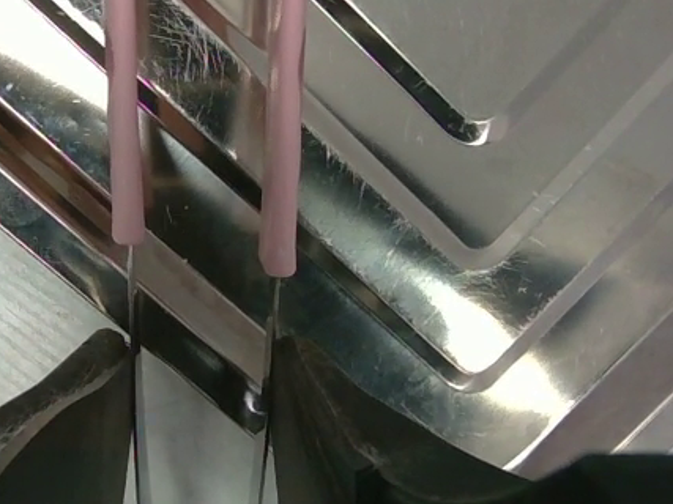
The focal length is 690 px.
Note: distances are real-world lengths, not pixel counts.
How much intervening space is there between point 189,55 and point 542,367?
0.119m

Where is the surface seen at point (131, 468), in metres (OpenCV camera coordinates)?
(-0.052, 0.055, 0.168)

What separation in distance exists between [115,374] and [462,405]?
101 millimetres

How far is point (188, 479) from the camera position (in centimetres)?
17.1

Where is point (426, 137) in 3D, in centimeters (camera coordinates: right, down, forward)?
(2.1, -2.7, 17.0)

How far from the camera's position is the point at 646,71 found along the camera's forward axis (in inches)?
7.10

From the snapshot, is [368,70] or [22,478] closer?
[22,478]

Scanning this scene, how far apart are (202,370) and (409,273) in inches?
2.22

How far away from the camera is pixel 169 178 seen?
0.157m

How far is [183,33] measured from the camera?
0.499 feet

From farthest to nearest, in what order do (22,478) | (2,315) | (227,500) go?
(227,500)
(2,315)
(22,478)

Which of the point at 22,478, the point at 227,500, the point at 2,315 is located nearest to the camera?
the point at 22,478

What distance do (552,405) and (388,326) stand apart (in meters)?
0.050

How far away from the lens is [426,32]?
16.6cm

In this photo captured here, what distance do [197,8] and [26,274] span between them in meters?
0.074

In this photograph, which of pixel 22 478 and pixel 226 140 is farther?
pixel 226 140

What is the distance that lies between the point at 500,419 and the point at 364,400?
0.096 meters

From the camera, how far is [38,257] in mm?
149

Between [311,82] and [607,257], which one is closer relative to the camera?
[311,82]

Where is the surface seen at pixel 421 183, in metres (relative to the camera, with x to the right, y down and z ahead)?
(0.020, -0.016, 0.172)

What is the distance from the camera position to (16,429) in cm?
8.2

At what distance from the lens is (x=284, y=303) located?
0.553 feet

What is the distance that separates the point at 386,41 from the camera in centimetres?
16.4
